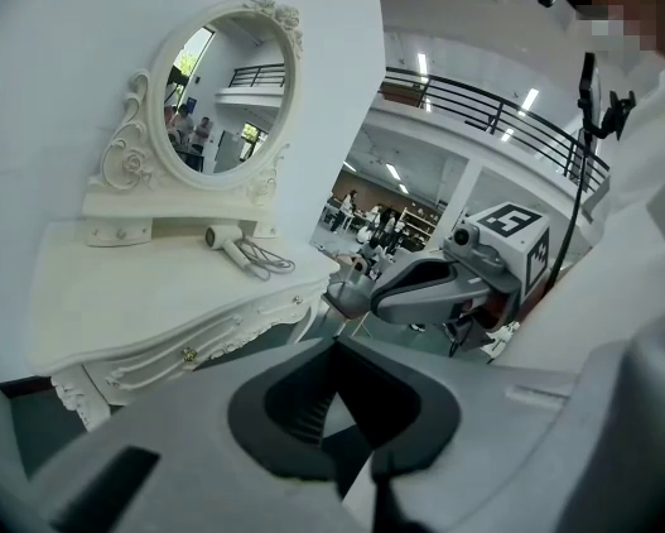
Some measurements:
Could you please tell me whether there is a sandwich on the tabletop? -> No, there is no sandwich on the tabletop.
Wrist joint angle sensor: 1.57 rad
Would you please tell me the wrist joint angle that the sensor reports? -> 1.57 rad
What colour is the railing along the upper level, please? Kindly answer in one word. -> Black
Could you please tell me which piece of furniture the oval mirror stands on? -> The dressing table
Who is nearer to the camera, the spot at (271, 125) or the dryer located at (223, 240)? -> the dryer located at (223, 240)
